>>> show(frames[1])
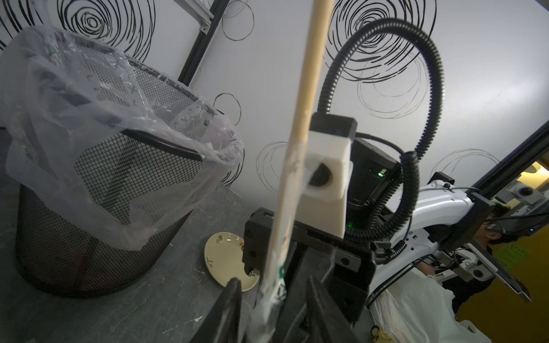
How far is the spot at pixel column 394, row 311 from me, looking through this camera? 62.9 cm.
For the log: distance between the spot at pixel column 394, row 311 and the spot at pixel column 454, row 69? 72.7 cm.
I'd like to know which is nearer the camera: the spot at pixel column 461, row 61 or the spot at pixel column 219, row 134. The spot at pixel column 219, row 134.
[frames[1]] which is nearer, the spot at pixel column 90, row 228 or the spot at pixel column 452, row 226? The spot at pixel column 90, row 228.
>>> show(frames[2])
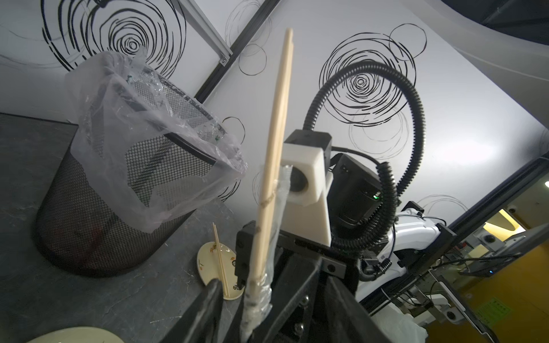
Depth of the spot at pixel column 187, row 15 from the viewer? 54.4 cm.
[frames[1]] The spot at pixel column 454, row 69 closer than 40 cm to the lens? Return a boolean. False
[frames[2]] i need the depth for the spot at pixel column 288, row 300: 11.1 cm.
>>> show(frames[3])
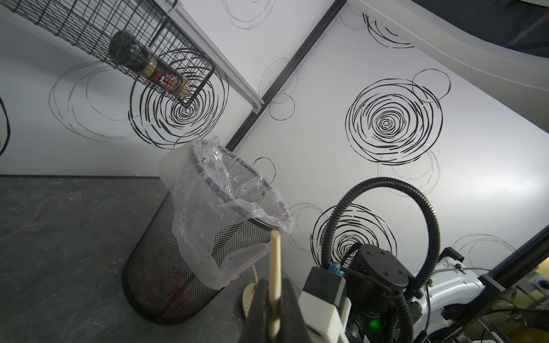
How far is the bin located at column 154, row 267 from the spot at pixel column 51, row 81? 36.3 cm.
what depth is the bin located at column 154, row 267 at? 31.9 cm.
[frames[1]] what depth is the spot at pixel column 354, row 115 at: 64.1 cm.
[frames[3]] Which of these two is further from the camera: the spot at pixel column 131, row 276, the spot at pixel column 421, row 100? The spot at pixel column 421, row 100.
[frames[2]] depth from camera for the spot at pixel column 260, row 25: 75.4 cm.
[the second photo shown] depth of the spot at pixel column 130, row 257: 31.0 cm.
